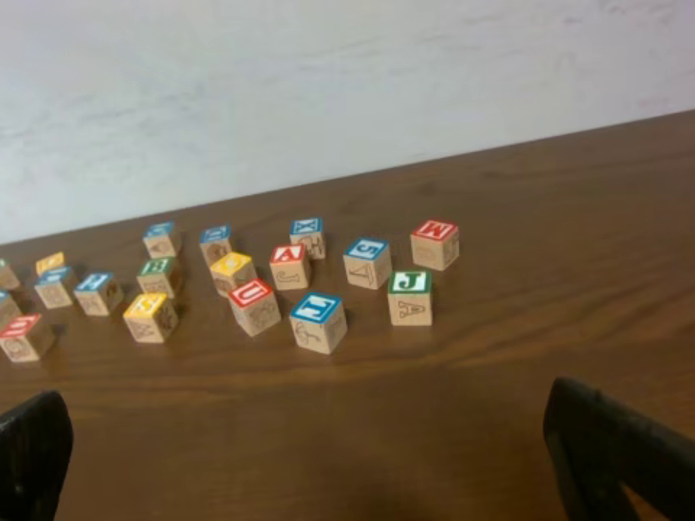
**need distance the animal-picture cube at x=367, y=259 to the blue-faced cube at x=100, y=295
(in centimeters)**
25.3 centimetres.

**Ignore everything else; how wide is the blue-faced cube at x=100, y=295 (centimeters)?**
4.1 centimetres.

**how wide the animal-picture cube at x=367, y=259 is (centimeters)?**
3.8 centimetres.

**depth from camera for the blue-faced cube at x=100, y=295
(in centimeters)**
44.5 centimetres.

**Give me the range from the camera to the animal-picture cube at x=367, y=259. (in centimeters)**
38.9 centimetres.

